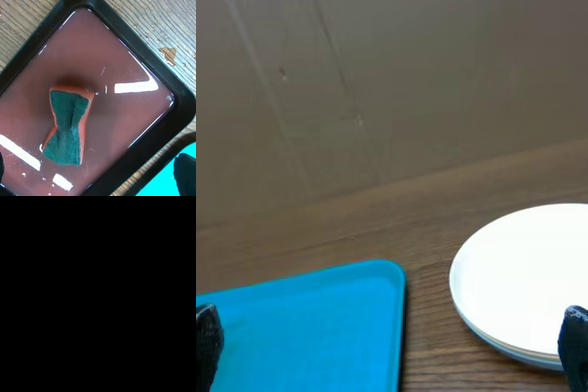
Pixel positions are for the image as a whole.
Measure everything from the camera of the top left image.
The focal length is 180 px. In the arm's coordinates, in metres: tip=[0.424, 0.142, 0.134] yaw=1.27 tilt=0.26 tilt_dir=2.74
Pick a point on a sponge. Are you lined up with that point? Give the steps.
Sponge: at (68, 126)
Going straight down, the gripper lands at: (85, 110)
Gap right in the image ~ -0.021 m
Gap up in the image ~ -0.021 m
Image right, in the arm's axes = (cos(yaw), sin(yaw)) = (cos(1.27), sin(1.27)) = (0.296, 0.955)
Image up, in the arm's axes = (-sin(yaw), cos(yaw)) = (-0.955, 0.296)
Move = gap right * image right + gap up * image up = -0.021 * (0.296, 0.955) + (-0.021) * (-0.955, 0.296) = (0.014, -0.026) m
Target = tip + move = (0.424, 0.142) + (0.014, -0.026) = (0.438, 0.116) m
Length of the move = sqrt(0.014**2 + (-0.026)**2) = 0.030 m
Lined up (within 0.02 m)? 0.030 >= 0.02, so no
